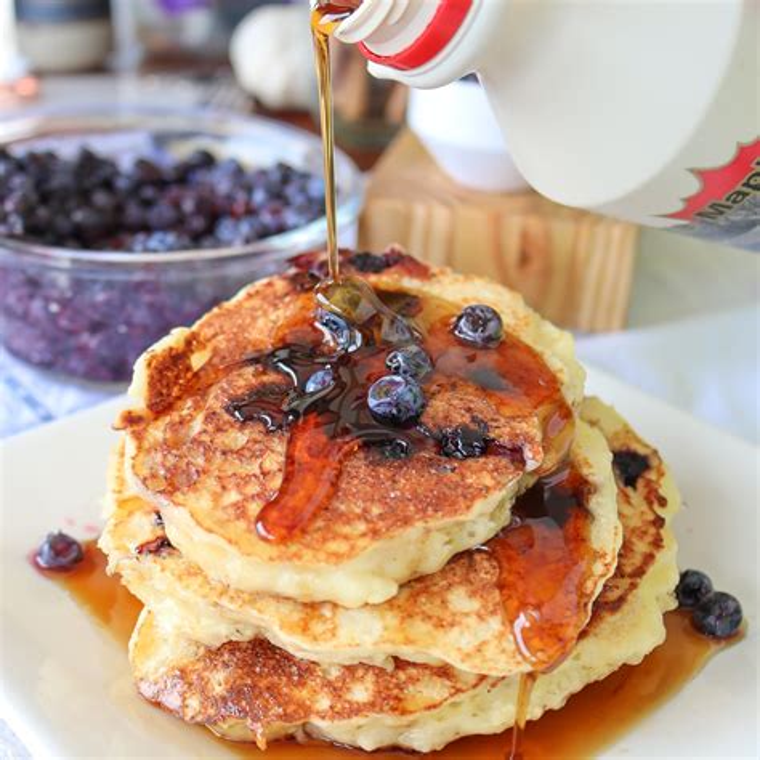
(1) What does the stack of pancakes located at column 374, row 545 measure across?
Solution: ~5 in
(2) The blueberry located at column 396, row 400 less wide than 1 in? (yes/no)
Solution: yes
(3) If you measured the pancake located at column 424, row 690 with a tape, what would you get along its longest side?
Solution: ~4 in
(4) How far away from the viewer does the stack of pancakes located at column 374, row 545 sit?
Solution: ~14 in
